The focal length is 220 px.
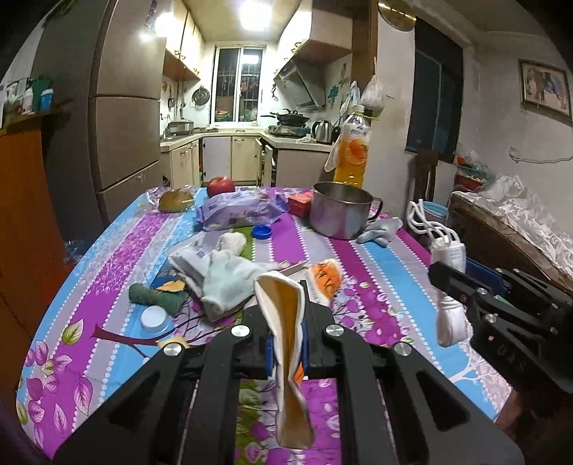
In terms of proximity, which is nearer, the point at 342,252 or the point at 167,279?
the point at 167,279

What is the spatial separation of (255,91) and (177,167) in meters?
2.224

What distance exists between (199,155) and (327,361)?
9.841 ft

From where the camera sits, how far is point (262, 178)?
1.982 m

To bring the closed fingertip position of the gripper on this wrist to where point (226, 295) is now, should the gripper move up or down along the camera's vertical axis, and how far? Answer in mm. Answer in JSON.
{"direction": "down", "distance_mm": 33}

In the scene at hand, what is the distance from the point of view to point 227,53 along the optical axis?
7.986ft

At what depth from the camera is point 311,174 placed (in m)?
1.671

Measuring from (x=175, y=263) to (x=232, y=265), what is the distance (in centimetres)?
8.8

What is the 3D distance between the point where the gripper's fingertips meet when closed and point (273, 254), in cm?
26.8

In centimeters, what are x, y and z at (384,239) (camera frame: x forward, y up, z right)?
(45.9, -0.7, 21.5)

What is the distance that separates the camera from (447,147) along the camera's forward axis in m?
1.609

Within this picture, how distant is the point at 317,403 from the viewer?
0.554 feet

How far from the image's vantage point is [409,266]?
1.302ft

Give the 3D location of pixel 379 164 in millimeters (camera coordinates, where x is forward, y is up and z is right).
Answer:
(1442, 525, 660)

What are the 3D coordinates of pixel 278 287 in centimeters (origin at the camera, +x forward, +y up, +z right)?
(8.9, -2.1, -0.4)

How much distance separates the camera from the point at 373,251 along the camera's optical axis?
0.434m

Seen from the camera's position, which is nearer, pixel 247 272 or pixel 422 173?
pixel 247 272

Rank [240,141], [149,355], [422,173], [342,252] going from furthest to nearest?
[240,141], [422,173], [342,252], [149,355]

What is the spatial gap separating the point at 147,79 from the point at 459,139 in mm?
2573

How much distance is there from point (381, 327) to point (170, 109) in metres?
3.359

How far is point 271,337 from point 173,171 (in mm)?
1764

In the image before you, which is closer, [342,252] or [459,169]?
[342,252]

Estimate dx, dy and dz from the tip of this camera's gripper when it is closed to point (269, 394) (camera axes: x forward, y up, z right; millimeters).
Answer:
(47, -124, -19)

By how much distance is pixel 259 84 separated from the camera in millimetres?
2846

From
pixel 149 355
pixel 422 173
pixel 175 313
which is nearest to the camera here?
pixel 149 355

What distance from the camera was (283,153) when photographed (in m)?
1.563

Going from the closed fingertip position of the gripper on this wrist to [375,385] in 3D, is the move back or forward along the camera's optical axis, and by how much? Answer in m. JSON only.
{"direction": "back", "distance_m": 0.080}
